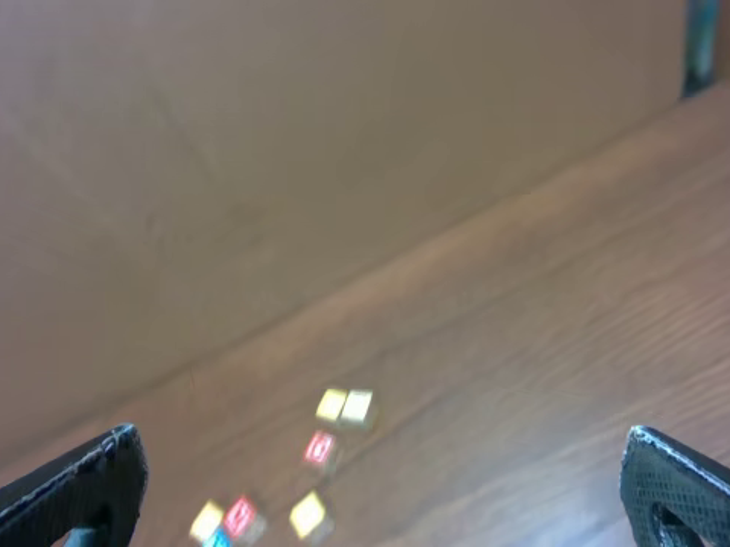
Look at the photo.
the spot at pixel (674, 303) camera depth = 20 inches
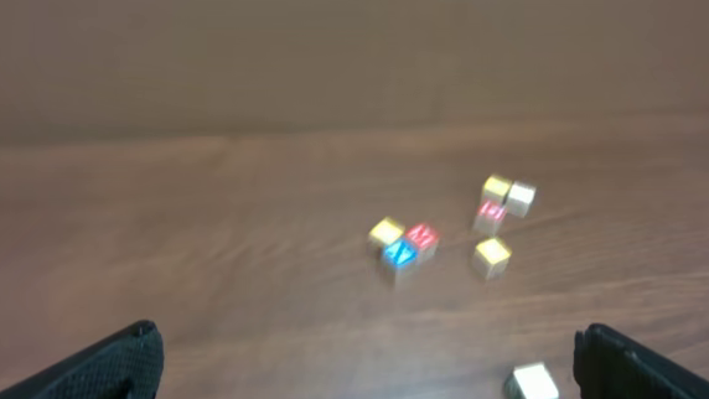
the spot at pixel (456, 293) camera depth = 17 inches
